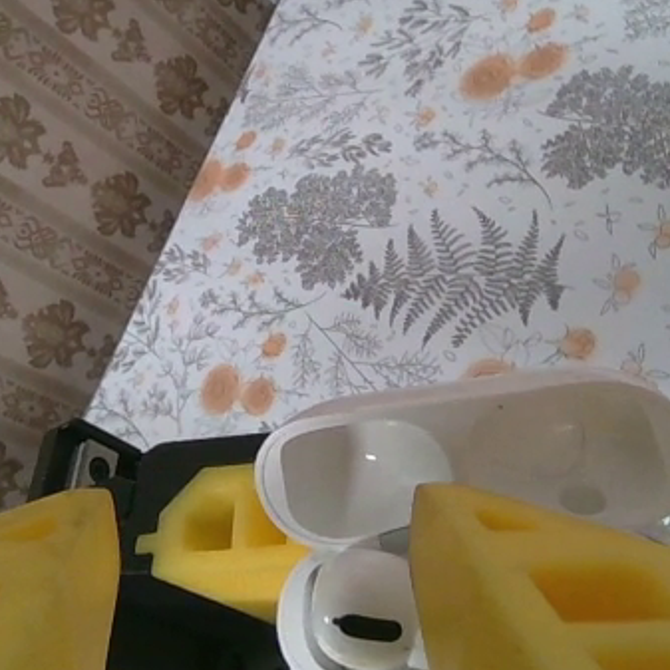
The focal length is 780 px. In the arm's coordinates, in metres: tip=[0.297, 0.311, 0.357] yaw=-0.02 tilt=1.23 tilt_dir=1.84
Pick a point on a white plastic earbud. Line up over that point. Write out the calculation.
White plastic earbud: pixel (364, 629)
Where the gripper would land: (383, 570)
Gap right in the image ≈ -0.006 m
Gap up in the image ≈ -0.006 m
Image right, in the arm's axes = (cos(yaw), sin(yaw)) = (cos(-0.02), sin(-0.02)) = (1.000, -0.020)
Image up, in the arm's axes = (-sin(yaw), cos(yaw)) = (0.020, 1.000)
Move = gap right * image right + gap up * image up = -0.006 * (1.000, -0.020) + (-0.006) * (0.020, 1.000) = (-0.006, -0.006) m
Target = tip + move = (0.297, 0.311) + (-0.006, -0.006) = (0.291, 0.305) m
Length of the move = sqrt((-0.006)^2 + (-0.006)^2) = 0.008 m
Lined up before moving (within 0.02 m)? 0.008 < 0.02, so yes
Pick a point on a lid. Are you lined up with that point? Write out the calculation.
Lid: pixel (587, 444)
Where the gripper would land: (383, 570)
Gap right in the image ≈ 0.032 m
Gap up in the image ≈ 0.010 m
Image right, in the arm's axes = (cos(yaw), sin(yaw)) = (cos(-0.02), sin(-0.02)) = (1.000, -0.020)
Image up, in the arm's axes = (-sin(yaw), cos(yaw)) = (0.020, 1.000)
Move = gap right * image right + gap up * image up = 0.032 * (1.000, -0.020) + 0.010 * (0.020, 1.000) = (0.032, 0.009) m
Target = tip + move = (0.297, 0.311) + (0.032, 0.009) = (0.329, 0.320) m
Length of the move = sqrt(0.032^2 + 0.009^2) = 0.033 m
Lined up (within 0.02 m)? 0.033 >= 0.02, so no
